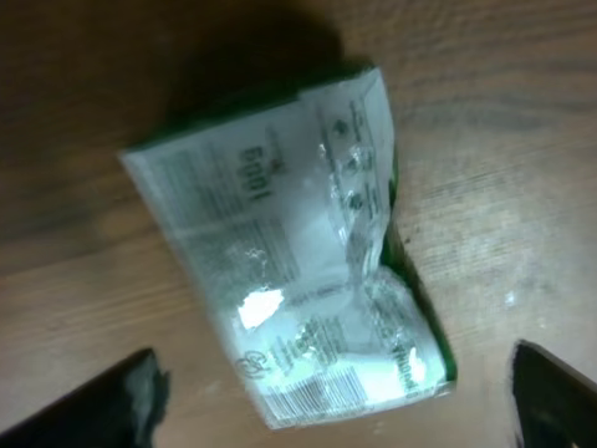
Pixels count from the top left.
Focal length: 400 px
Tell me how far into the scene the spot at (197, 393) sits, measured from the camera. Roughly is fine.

about 144 millimeters

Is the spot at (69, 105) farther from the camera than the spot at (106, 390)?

yes

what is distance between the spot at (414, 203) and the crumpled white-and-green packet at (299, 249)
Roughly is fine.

about 47 millimeters

